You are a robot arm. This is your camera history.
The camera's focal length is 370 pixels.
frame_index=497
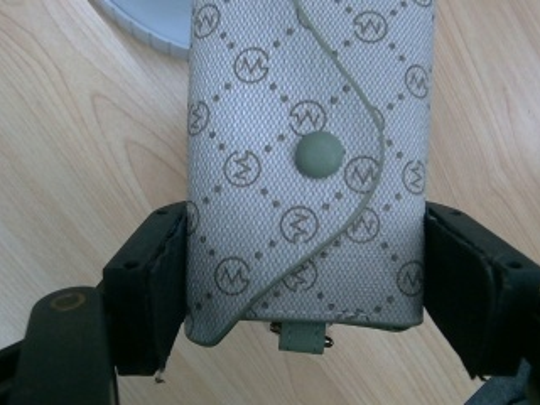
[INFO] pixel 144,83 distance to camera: 19cm
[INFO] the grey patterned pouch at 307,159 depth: 8cm
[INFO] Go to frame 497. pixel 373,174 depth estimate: 8cm
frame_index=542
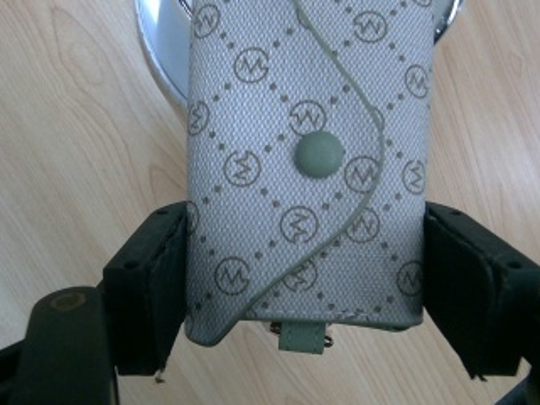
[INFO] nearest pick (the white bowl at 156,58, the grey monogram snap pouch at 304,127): the grey monogram snap pouch
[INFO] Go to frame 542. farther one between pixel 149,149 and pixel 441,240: pixel 149,149
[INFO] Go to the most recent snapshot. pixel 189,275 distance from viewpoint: 8cm
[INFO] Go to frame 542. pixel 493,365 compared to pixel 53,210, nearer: pixel 493,365
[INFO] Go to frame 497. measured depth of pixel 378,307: 8cm
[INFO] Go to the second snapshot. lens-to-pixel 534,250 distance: 30cm
